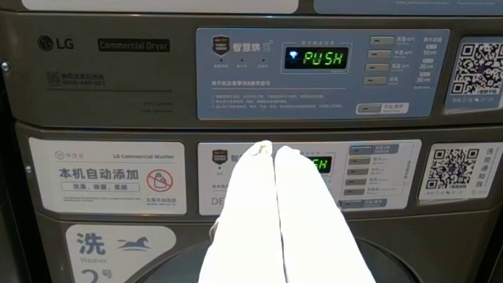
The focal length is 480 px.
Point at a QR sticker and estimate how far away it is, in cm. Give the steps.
Pixel: (482, 65)
Edge pixels: (482, 43), (482, 94)
Size in pixels = 94 - 43 = 51 px
Actual size ~ 6.1 cm
Distance from the camera = focal length * actual size / size in pixels = 480 * 6.1 / 51 = 57.4 cm
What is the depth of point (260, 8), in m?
0.497
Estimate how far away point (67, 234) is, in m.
0.645
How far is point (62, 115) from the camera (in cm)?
55.2
